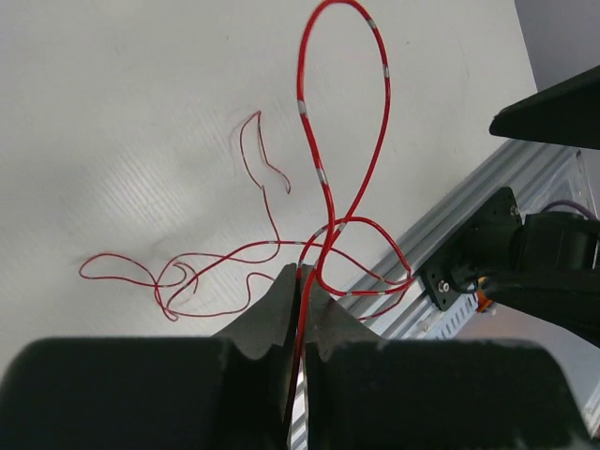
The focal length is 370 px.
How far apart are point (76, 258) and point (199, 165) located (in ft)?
0.378

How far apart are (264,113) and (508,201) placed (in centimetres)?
37.3

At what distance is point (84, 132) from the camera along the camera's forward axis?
262mm

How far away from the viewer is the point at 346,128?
0.377m

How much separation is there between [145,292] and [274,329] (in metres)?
0.239

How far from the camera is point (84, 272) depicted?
0.267 meters

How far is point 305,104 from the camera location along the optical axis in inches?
13.75

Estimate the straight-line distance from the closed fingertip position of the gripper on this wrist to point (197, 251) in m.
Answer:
0.181

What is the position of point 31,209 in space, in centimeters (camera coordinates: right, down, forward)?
(-18.6, -1.5, 24.9)

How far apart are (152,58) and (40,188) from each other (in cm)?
12.6

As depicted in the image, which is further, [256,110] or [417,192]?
[417,192]

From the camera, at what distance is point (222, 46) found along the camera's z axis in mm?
308

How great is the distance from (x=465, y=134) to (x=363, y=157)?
0.572 ft

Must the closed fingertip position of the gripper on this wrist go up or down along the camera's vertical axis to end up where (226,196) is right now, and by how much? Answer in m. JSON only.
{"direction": "up", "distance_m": 0.047}

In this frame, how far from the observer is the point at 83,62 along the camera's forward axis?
0.852 feet

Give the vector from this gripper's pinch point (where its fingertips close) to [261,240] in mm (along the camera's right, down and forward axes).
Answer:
(-36, -8, 187)

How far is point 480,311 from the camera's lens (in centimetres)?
50.6

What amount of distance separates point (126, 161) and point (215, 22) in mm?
138

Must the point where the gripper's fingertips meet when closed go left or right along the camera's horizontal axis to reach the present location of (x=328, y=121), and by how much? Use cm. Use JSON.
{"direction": "right", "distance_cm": 2.8}

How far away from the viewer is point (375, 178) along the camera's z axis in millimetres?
400

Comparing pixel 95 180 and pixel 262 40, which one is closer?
pixel 95 180

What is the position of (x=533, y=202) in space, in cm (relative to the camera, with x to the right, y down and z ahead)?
(35.0, -4.4, 55.1)

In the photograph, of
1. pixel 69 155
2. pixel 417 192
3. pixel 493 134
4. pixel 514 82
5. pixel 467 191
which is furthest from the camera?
pixel 514 82

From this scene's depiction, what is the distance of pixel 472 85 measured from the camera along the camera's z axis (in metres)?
0.473

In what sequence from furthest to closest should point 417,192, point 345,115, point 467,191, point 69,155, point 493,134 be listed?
point 467,191, point 417,192, point 345,115, point 69,155, point 493,134

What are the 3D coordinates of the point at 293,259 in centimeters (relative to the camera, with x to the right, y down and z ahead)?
(-0.8, 2.7, 35.5)

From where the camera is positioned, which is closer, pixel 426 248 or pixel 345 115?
pixel 345 115
